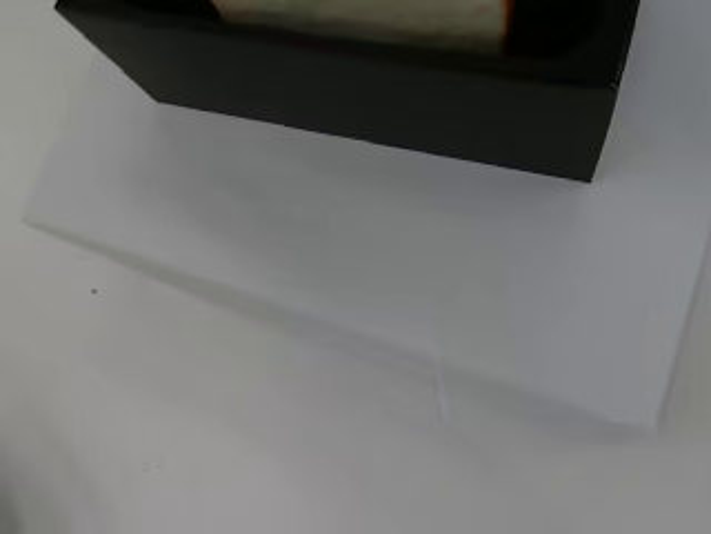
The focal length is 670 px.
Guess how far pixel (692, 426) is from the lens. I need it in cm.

32.7 centimeters

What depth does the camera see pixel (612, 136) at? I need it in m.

0.261 meters

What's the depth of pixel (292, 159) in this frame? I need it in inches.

11.4 inches

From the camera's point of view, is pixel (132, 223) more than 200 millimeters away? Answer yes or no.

yes

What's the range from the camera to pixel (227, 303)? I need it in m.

0.394 meters

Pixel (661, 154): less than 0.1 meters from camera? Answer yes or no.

no

